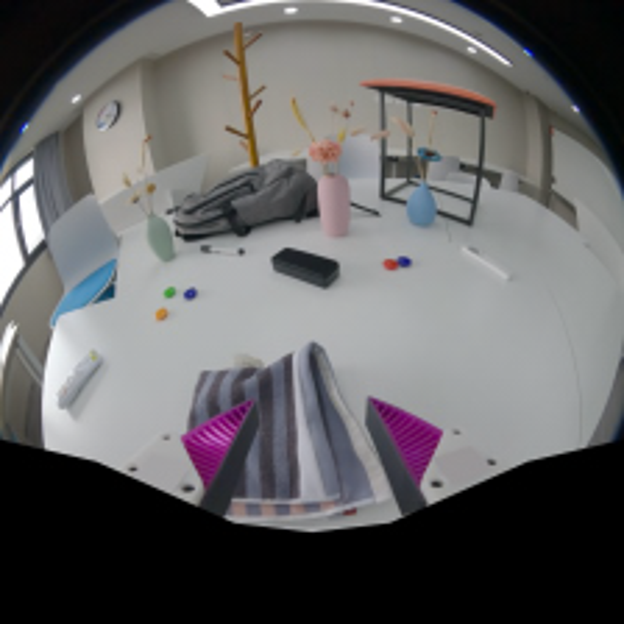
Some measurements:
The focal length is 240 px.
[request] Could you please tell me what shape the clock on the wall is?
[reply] It is round.
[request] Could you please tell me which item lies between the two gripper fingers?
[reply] A striped cloth.
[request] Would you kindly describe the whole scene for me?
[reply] This is a wide-angle view of an indoor room with a large white table, seen from above a gripper with magenta pads. Various items are spread across the table, including vases with flowers, a bag, a dark case, pens and a striped cloth. A wooden coat stand, chairs and a window can be seen around the room.
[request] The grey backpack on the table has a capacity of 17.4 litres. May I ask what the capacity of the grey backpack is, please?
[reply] 17.4 litres.
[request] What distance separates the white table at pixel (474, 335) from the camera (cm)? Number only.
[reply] 32.5
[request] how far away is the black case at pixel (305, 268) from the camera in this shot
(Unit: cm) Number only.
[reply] 43.7
